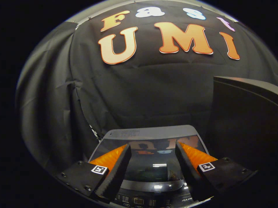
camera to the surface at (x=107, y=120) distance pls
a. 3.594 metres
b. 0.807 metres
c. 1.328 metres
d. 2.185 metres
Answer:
b
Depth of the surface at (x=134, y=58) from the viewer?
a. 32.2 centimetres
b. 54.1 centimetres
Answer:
b
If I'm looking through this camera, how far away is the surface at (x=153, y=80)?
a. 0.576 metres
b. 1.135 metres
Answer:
a
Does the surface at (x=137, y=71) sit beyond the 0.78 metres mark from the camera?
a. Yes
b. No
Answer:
b
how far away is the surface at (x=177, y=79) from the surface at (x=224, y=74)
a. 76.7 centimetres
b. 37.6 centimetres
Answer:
b
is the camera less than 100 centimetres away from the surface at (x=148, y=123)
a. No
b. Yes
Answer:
b
